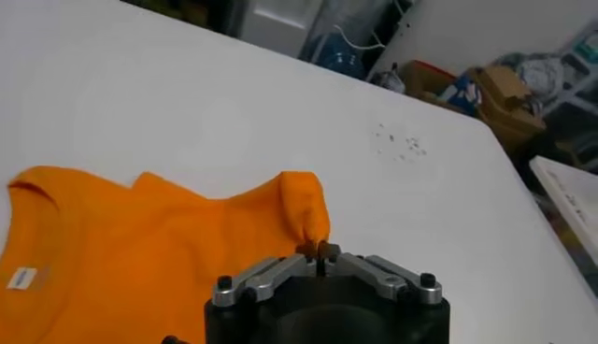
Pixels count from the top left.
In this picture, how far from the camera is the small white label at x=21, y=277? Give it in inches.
9 inches
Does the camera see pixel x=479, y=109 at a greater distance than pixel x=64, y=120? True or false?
true
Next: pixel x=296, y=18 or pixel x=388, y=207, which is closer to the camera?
pixel x=388, y=207
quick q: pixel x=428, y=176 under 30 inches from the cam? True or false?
true
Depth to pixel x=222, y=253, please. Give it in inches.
11 inches
